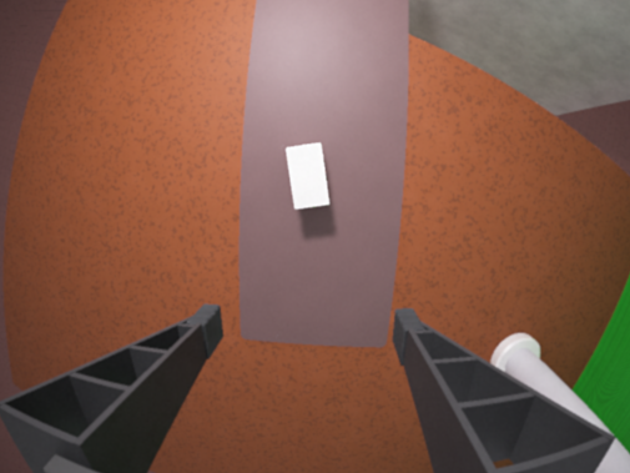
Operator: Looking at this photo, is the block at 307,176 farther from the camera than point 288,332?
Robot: no
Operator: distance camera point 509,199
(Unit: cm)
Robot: The distance between the lens and point 509,199 is 41.4 centimetres.
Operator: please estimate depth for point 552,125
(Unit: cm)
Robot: The camera is separated from point 552,125 by 39.1 centimetres.
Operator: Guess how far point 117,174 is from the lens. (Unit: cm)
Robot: Relative to the camera, point 117,174 sits at a depth of 42.7 centimetres.
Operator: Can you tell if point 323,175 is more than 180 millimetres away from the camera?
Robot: yes
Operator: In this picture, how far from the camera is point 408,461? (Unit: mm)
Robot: Point 408,461 sits 499 millimetres from the camera.
